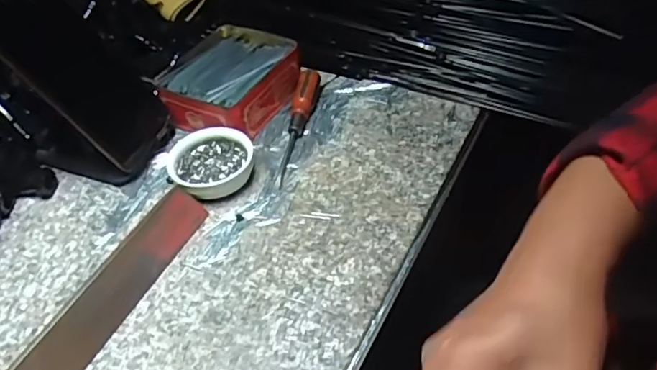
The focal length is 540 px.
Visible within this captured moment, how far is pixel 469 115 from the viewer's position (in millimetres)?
519

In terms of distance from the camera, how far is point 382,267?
16.01 inches

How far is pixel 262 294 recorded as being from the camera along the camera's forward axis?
39.9 centimetres

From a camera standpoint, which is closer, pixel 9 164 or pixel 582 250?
pixel 582 250

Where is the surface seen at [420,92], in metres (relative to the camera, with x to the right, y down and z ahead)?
(0.093, -0.093, 0.551)

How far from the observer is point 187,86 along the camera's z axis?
521mm

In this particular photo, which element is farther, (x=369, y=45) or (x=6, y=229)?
(x=369, y=45)

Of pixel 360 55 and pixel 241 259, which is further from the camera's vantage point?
pixel 360 55

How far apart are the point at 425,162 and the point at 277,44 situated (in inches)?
8.15

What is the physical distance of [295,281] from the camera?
0.404 metres

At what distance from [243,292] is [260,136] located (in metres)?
0.178

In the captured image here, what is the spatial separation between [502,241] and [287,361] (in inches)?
11.78

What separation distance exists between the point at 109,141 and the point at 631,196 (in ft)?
1.300

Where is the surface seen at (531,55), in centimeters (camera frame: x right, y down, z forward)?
(20.3, -12.9, 54.3)

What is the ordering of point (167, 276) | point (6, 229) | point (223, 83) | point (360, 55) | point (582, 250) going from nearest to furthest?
point (582, 250) → point (167, 276) → point (6, 229) → point (223, 83) → point (360, 55)

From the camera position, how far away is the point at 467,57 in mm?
564

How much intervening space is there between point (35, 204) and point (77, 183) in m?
0.039

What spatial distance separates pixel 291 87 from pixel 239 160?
0.116 m

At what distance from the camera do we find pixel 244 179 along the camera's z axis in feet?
1.536

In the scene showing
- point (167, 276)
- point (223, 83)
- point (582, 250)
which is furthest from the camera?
point (223, 83)

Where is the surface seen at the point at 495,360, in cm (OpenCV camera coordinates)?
(7.1, 7.4, 23.2)

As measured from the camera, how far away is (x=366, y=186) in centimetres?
46.6

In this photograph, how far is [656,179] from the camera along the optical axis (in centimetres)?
29.0
